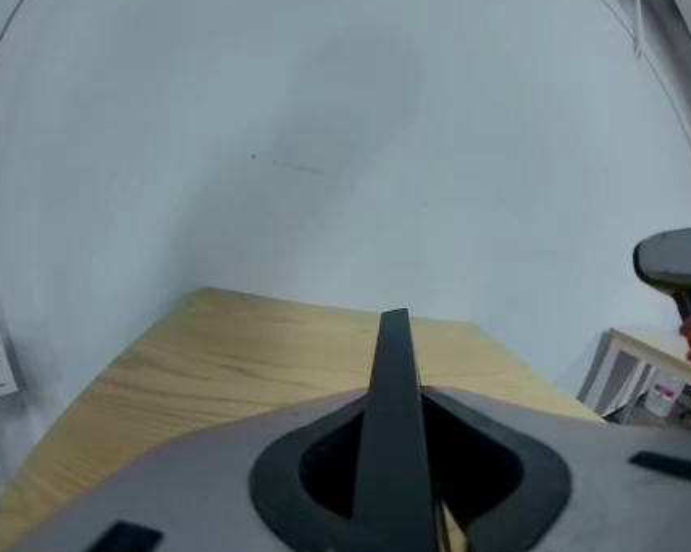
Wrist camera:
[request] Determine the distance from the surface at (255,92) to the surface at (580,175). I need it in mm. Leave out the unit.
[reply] 835
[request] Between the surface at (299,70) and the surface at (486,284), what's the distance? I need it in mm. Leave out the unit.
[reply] 596
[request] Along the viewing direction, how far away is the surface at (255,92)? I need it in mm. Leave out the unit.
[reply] 365
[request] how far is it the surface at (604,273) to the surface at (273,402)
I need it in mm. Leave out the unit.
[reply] 1048
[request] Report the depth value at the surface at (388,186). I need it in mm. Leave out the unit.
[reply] 431
